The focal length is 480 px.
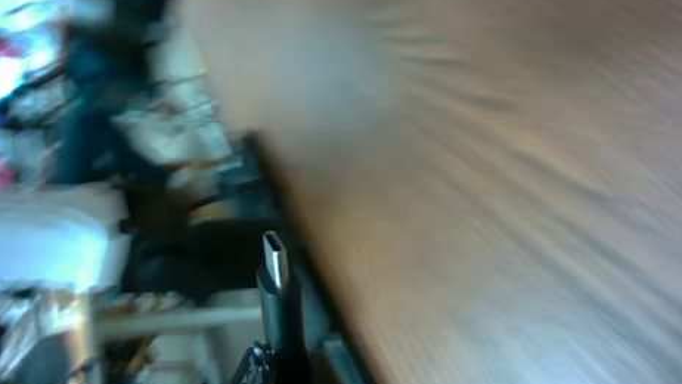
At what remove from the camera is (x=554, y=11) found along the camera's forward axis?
10.31 inches

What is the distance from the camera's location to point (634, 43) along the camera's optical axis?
23.1 centimetres

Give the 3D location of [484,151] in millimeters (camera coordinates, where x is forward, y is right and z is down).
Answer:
(292, 84, -24)

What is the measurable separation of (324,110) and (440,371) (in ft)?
0.776

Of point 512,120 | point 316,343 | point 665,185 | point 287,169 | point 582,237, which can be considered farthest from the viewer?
point 287,169

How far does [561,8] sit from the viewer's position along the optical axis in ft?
0.850

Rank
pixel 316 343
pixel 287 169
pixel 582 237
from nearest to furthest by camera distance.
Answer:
pixel 582 237
pixel 316 343
pixel 287 169

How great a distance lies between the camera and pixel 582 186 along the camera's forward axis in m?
0.247

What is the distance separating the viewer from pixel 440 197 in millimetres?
317

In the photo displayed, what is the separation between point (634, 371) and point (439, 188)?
0.469 feet

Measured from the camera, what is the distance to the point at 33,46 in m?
3.065

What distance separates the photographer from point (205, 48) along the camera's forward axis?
26.75 inches

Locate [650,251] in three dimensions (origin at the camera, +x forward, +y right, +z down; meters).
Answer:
(0.222, 0.136, 0.027)

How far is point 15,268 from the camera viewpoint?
0.285 m

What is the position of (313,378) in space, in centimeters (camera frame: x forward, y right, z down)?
(7.8, -0.5, 3.0)

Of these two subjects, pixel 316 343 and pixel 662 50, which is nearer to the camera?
pixel 662 50

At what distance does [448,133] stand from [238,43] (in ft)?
1.205

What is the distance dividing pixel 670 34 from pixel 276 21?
14.94 inches

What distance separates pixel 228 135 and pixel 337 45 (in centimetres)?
23.6

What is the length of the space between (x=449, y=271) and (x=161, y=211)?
8.48 inches

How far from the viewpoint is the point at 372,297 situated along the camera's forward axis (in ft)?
1.203

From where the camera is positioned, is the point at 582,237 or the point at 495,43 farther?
the point at 495,43

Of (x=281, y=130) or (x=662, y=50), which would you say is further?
(x=281, y=130)
